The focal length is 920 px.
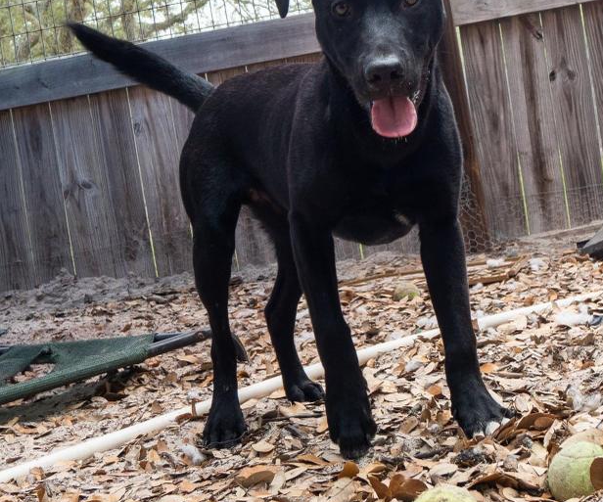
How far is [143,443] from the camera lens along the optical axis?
2.83m

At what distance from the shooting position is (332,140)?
245 cm

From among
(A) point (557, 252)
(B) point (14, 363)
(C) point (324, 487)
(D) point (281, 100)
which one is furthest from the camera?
(A) point (557, 252)

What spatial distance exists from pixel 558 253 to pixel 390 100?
285 cm

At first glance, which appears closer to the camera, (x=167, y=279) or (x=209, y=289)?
(x=209, y=289)

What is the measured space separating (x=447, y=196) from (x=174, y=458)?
107cm

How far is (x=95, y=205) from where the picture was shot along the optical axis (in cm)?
565

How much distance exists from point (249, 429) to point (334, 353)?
56cm

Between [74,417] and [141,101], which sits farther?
[141,101]

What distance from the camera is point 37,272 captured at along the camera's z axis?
18.7 feet

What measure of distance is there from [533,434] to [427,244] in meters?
0.58

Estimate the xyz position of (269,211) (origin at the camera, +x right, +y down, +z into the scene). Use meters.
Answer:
(-0.11, -0.14, 3.20)

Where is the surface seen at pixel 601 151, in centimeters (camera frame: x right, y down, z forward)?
(174, -58, 542)

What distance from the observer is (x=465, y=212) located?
526 cm

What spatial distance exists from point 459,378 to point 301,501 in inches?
22.2

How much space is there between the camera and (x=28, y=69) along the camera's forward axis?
5.55 meters

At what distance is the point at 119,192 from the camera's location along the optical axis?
5624mm

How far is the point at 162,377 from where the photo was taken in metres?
3.79

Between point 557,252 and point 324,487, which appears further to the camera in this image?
point 557,252

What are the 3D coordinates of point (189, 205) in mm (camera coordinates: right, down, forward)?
(-388, -159, 3181)

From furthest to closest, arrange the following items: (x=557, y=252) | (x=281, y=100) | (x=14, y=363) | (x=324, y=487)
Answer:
(x=557, y=252) > (x=14, y=363) > (x=281, y=100) > (x=324, y=487)

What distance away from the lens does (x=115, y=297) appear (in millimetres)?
5397

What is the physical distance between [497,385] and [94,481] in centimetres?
116
